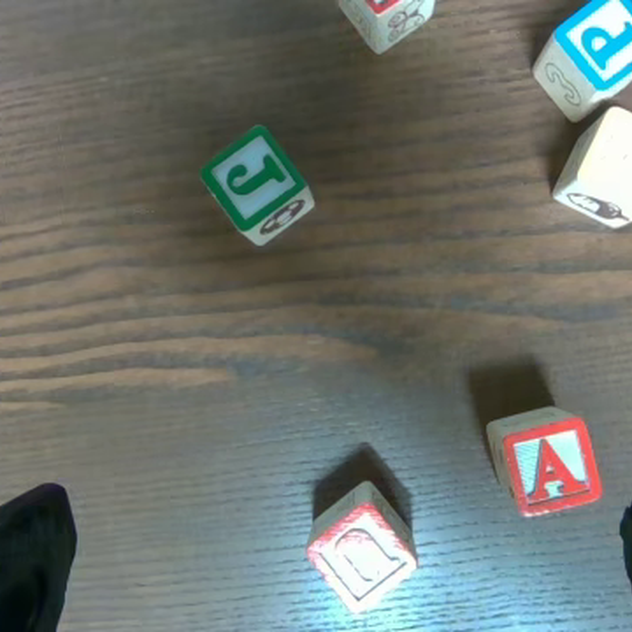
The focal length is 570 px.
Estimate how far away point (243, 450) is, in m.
0.234
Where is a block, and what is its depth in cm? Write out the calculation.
Pixel: (251, 176)
Edges: (225, 212), (291, 162)
Size in the image = √((291 − 225)² + (212 − 162)²) = 83 px
True size ≈ 3.0 cm
Distance = focal length × true size / size in the image = 570 × 3.0 / 83 = 20.6 cm
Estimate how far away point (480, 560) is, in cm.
22.8
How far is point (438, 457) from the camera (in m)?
0.230
